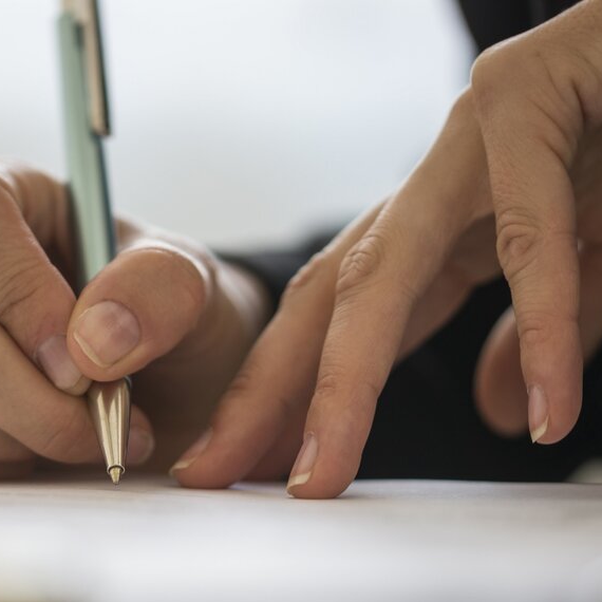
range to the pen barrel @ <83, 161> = 0.296 m
